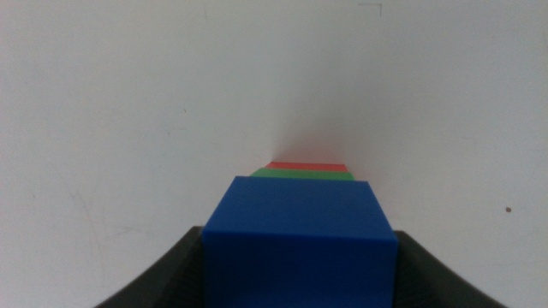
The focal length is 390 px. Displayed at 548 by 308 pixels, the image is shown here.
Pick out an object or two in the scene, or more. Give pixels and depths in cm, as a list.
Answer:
- blue cube (300,244): 10.6 cm

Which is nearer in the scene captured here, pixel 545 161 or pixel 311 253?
pixel 311 253

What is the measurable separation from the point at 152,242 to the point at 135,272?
0.024 meters

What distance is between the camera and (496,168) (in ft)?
0.810

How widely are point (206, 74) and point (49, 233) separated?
6.17 inches

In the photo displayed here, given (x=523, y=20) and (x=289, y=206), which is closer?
(x=289, y=206)

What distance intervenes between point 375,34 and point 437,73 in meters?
0.047

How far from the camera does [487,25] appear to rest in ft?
0.803

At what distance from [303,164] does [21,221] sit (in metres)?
0.201

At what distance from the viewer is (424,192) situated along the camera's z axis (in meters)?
0.251

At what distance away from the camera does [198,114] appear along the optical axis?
0.261 meters

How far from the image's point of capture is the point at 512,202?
247mm

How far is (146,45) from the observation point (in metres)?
0.262

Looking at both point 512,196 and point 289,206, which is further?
point 512,196

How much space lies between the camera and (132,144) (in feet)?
0.871

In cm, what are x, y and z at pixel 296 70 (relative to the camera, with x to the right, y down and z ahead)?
(1.9, -5.6, 25.5)

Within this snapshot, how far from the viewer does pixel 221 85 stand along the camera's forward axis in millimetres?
259

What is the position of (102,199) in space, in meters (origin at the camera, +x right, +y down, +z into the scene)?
(-0.115, 0.030, 0.269)
